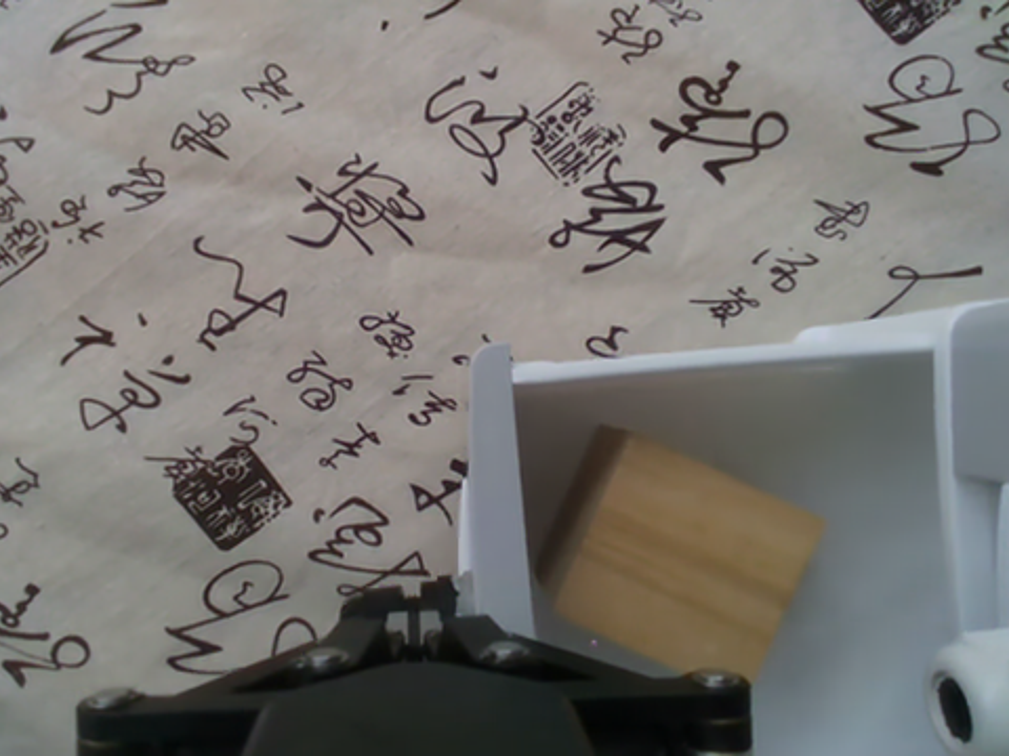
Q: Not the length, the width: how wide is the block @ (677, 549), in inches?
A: 2.6 inches
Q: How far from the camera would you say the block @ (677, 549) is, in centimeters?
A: 27.0 centimeters
